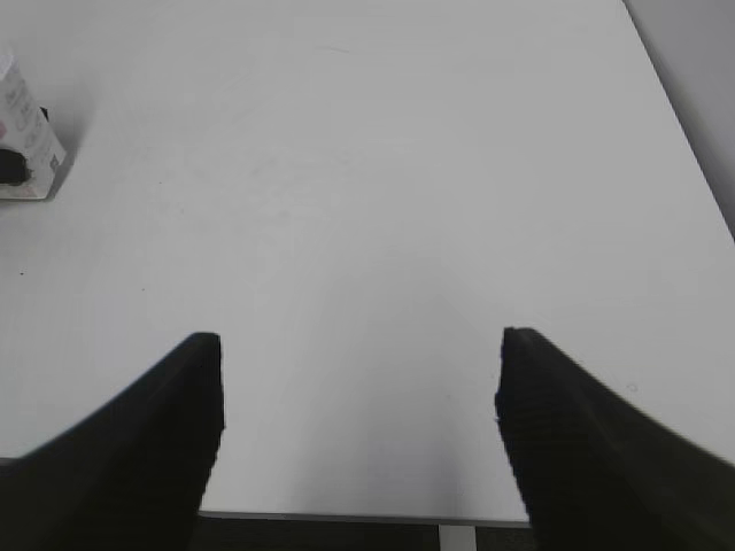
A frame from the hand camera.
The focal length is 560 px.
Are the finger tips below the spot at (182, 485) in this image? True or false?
False

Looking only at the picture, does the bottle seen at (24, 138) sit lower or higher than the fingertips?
Higher

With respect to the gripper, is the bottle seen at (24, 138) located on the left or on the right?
Left

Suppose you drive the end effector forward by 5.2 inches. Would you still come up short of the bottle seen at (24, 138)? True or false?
True

